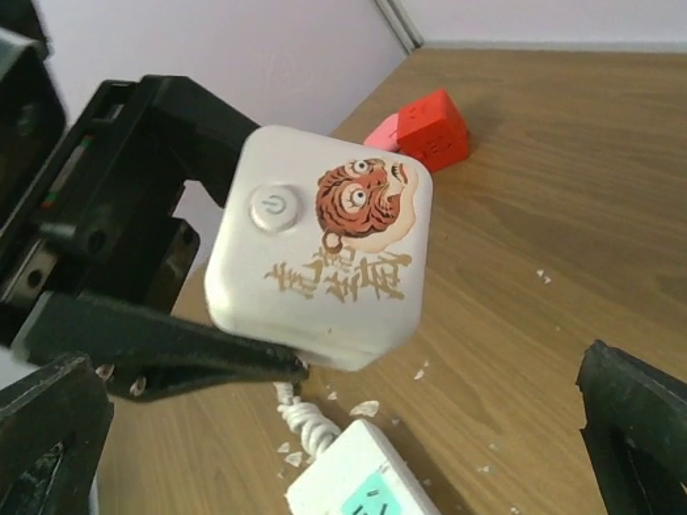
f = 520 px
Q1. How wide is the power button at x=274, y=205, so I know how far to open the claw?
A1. 1.2 cm

